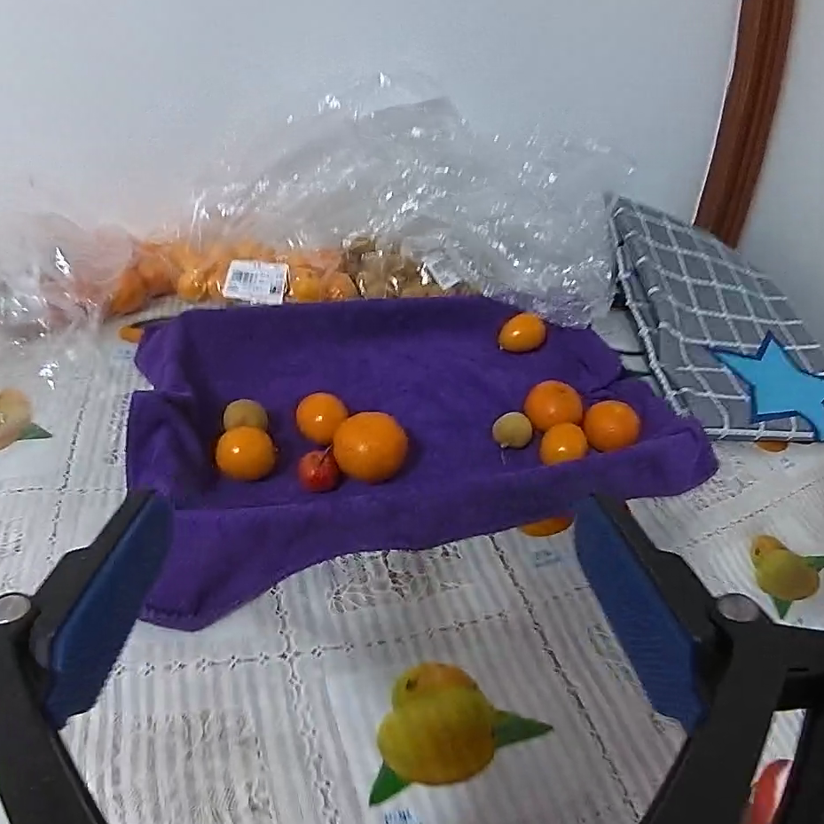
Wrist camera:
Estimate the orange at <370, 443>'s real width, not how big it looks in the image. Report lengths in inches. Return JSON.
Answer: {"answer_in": 1.6}
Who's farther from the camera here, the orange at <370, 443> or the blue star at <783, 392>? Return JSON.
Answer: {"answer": "blue star"}
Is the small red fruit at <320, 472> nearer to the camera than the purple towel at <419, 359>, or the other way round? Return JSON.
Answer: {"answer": "small red fruit"}
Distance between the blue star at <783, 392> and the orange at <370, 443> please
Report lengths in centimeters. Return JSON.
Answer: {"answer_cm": 38.6}
